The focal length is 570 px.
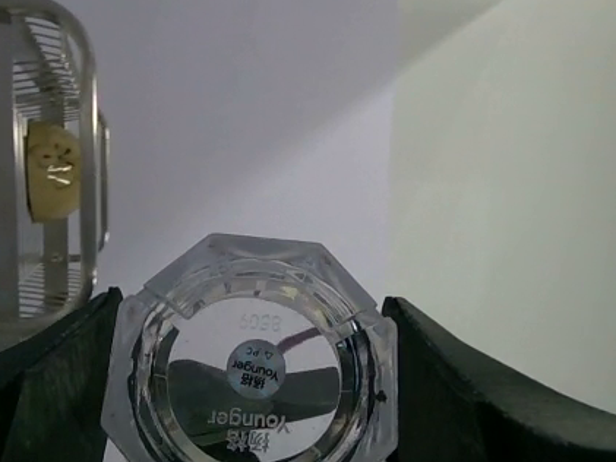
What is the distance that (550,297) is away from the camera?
3.890 ft

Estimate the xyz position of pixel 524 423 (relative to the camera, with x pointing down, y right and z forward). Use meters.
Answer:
(0.024, 0.026, 0.071)

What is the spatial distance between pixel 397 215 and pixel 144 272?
0.468m

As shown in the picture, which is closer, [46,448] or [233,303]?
[46,448]

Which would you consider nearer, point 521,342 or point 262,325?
point 262,325

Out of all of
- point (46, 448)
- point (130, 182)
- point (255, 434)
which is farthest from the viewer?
point (130, 182)

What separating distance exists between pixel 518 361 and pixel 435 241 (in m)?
0.311

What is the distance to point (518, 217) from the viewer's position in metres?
1.153

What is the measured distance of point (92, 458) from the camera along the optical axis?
115 millimetres

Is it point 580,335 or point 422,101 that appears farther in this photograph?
point 580,335

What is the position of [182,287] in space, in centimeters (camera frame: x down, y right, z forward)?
(1.4, -3.1, 13.8)

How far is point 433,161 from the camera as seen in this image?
1082 mm

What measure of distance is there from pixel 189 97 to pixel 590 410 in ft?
2.741

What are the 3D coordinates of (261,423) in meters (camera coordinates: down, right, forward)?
(0.045, -0.011, 0.132)

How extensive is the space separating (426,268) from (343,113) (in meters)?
0.340

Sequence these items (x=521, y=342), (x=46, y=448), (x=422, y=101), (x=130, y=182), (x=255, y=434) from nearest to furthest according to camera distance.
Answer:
1. (x=46, y=448)
2. (x=255, y=434)
3. (x=130, y=182)
4. (x=422, y=101)
5. (x=521, y=342)

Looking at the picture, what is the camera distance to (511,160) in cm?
114.2

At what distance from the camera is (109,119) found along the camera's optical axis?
2.679 ft

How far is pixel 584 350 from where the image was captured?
1.219 metres

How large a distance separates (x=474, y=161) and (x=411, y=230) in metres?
0.188

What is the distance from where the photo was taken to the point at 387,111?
0.968 m

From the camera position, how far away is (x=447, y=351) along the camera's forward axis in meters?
0.104

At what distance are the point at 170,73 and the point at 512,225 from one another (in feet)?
2.352
